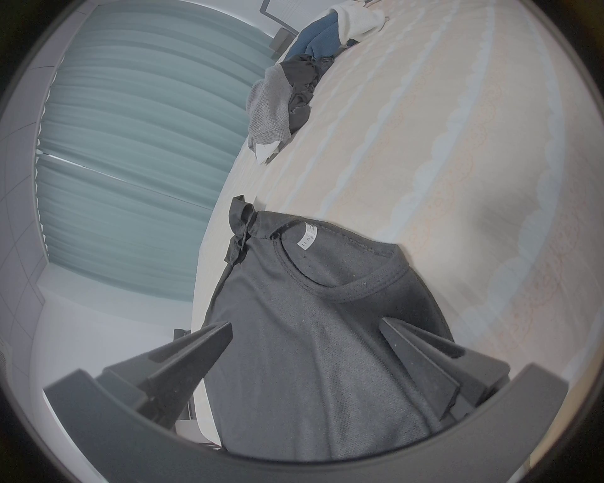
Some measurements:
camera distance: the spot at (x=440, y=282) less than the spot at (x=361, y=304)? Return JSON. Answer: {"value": true}
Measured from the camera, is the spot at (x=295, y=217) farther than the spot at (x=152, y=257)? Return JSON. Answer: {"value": false}
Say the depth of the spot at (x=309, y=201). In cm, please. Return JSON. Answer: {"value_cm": 19.2}
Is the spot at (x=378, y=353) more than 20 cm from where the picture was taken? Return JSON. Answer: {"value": false}
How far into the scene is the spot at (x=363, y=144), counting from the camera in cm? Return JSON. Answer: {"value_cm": 14.6}
